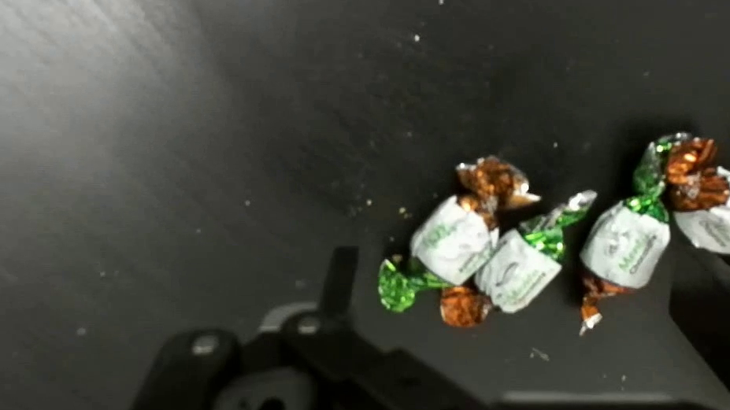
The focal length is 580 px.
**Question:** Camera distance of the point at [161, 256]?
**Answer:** 179 mm.

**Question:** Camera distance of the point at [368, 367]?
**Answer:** 95 mm.

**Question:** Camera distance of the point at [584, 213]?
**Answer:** 168 mm.

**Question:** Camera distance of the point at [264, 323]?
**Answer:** 190 mm.

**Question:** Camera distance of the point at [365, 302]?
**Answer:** 187 mm.

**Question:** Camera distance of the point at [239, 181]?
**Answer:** 168 mm.

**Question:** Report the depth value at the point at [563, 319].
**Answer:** 190 mm.

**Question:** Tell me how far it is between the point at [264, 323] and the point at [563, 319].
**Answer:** 99 mm.

